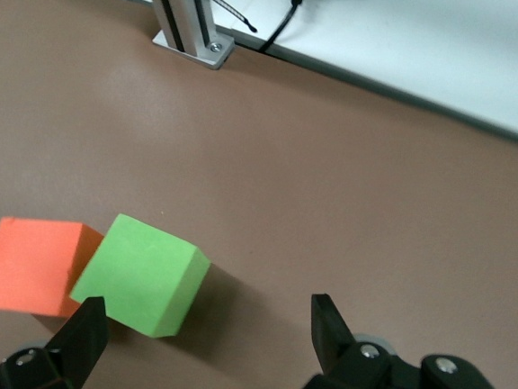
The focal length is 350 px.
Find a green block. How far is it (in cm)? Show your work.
Location: (147, 272)
Edge pixels: (119, 322), (163, 232)
Size in the image = √((163 − 119)² + (322 − 232)²) = 100 px
Actual size ≈ 5.8 cm
Distance = focal length × actual size / size in the image = 350 × 5.8 / 100 = 20.3 cm
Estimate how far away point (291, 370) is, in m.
0.23
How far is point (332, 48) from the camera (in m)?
0.34
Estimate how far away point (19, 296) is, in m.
0.22
